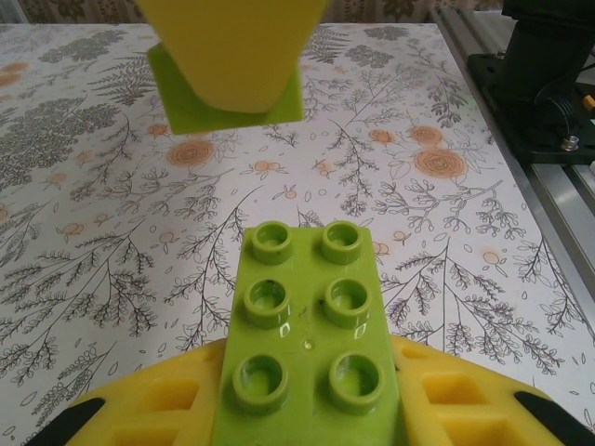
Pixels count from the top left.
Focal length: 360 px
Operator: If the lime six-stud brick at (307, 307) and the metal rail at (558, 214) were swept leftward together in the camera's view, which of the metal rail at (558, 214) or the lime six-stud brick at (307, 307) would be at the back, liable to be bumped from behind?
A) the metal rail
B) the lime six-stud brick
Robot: A
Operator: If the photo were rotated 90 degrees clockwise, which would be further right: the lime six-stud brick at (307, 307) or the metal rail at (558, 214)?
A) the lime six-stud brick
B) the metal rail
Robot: B
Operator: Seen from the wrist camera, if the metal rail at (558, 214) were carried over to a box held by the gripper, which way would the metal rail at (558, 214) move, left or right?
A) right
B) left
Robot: B
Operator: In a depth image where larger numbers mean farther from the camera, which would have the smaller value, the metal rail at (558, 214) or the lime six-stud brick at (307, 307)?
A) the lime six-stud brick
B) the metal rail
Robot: A
